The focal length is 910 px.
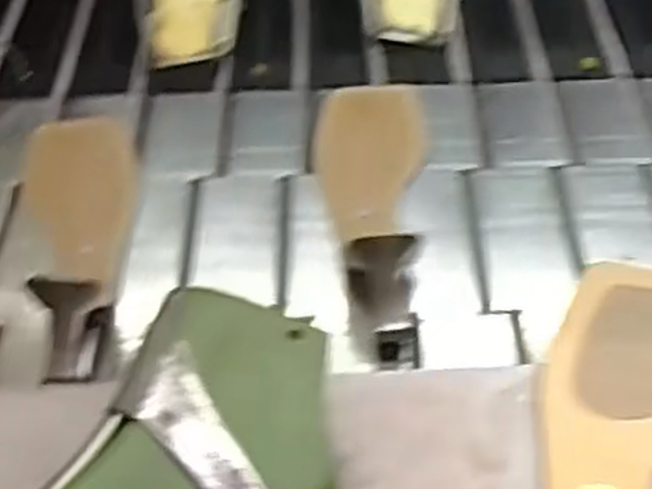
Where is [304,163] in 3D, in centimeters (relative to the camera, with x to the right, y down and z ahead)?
(-1.6, -5.9, 65.3)

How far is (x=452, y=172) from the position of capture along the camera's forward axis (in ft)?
2.12

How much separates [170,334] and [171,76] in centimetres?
37.3

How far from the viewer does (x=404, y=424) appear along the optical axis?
1.486ft

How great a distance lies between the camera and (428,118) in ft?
2.22

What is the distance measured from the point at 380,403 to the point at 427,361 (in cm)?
9.3

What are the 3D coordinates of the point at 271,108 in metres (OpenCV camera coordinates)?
(-0.042, -0.106, 0.696)

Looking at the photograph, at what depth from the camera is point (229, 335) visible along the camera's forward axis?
0.40m

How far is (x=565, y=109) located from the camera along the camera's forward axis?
0.69 m

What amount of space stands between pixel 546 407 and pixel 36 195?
38.3 centimetres

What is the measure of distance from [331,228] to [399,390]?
174 millimetres

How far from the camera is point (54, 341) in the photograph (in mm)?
520

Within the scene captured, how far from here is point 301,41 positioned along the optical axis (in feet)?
2.46

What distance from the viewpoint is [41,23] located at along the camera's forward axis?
0.78m

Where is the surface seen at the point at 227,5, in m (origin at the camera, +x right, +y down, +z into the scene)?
(-0.079, -0.192, 0.719)

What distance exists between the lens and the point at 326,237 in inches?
24.00
